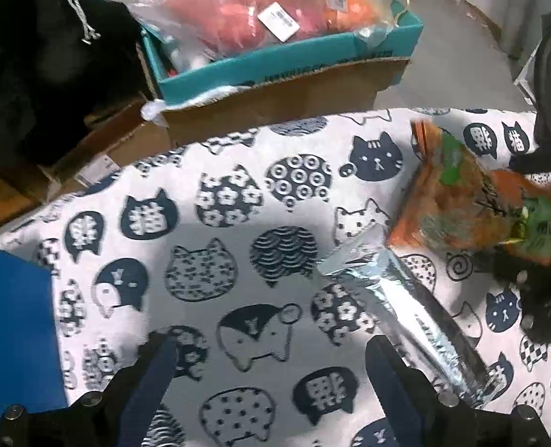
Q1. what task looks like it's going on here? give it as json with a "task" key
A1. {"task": "picking up and sorting packaged items"}

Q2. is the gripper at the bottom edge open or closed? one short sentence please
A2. it's open, with its two dark fingers spread apart.

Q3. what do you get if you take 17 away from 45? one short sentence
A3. 45 minus 17 is 28.

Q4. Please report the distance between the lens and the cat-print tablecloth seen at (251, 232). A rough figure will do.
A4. The z-distance from the camera to the cat-print tablecloth seen at (251, 232) is 18 cm.

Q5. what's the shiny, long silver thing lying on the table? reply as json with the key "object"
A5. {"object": "foil packet"}

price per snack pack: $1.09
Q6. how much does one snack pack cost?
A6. $1.09 per pack

